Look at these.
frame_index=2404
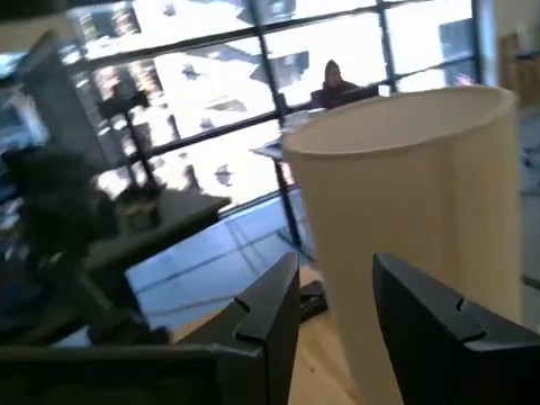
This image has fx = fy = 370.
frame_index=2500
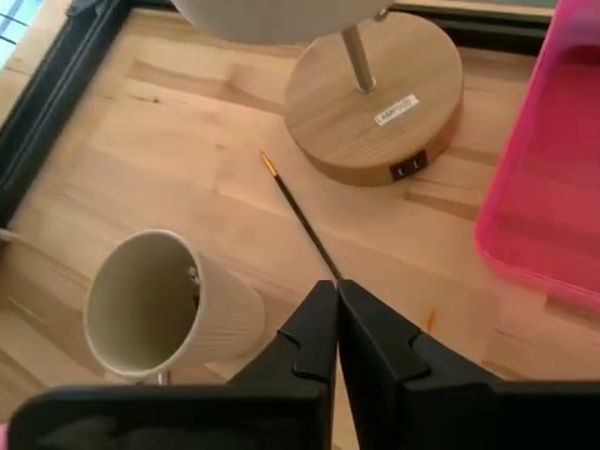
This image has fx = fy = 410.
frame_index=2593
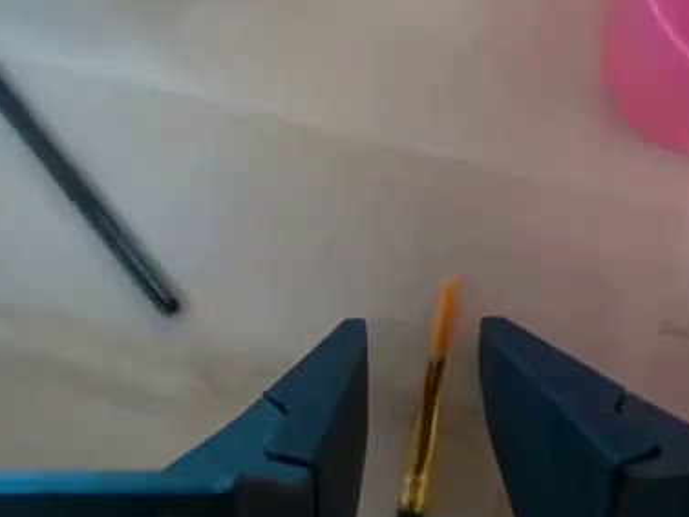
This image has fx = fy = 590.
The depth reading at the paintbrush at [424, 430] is 0.4 feet.
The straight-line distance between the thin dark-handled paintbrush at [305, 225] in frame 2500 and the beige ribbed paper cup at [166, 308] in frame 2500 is 0.4 feet.
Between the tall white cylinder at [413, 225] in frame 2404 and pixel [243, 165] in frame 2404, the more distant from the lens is pixel [243, 165] in frame 2404.
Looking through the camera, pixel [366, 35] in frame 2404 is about 12.9 feet away.
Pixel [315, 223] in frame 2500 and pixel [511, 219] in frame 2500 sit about 0.5 feet from each other.
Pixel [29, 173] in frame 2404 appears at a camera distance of 1.5 feet.
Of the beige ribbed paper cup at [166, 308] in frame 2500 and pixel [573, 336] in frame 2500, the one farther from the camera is the beige ribbed paper cup at [166, 308] in frame 2500.
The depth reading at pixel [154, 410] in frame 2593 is 0.4 feet.
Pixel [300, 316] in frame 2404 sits 2.3 feet from the camera.
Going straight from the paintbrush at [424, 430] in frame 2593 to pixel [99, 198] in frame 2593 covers 0.3 feet.
